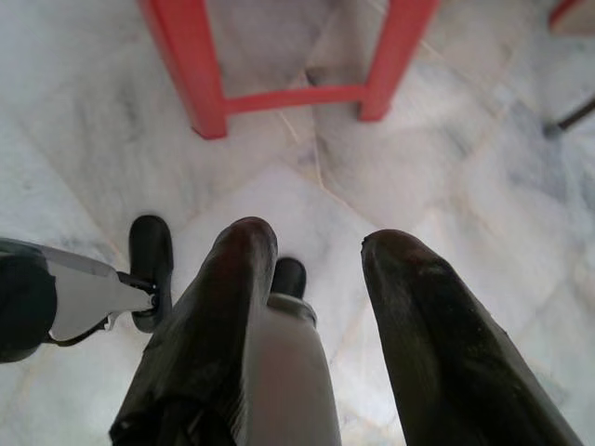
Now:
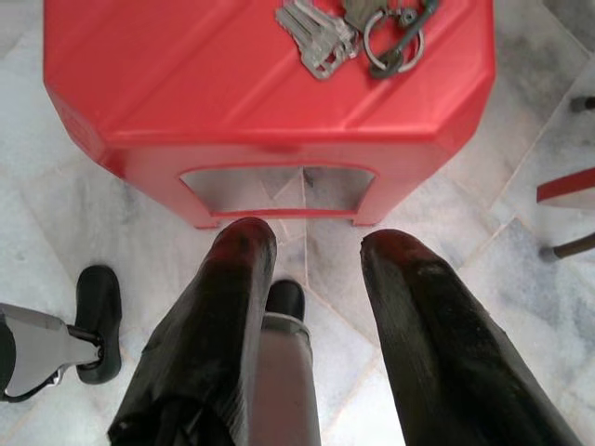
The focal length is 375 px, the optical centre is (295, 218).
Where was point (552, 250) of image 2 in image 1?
[556, 125]
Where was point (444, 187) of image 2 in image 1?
[447, 76]
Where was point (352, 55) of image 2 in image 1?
out of view
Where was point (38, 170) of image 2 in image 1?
[34, 97]
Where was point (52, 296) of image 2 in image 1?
[65, 223]
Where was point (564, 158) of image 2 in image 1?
[560, 36]
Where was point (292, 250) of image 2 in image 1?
[301, 151]
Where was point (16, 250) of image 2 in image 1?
[21, 180]
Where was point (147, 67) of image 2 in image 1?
out of view
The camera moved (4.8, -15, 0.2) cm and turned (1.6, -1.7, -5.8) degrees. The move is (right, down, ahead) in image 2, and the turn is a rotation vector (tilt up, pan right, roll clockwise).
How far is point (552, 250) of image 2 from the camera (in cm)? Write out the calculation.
In image 1: (556, 125)
Lens distortion: small
With the camera's turn undone = (556, 125) rotated by (-1.6, 1.7, 5.8) degrees = (579, 162)
Parallax in y = 162 - 250 = -88 px
Pixels from centre = 162 - 218 = -56 px
Depth = (focal length · move down - pixels from centre · move ahead) / parallax = (375 · (-15) - (-56) · 0.2) / (-88) = (-5625 - (-11.2)) / (-88) = -5613.8 / (-88) = 63.8 cm
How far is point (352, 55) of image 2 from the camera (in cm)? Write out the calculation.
In image 1: out of view, so can't triangulate
Estimated depth ≈ 20.3 cm
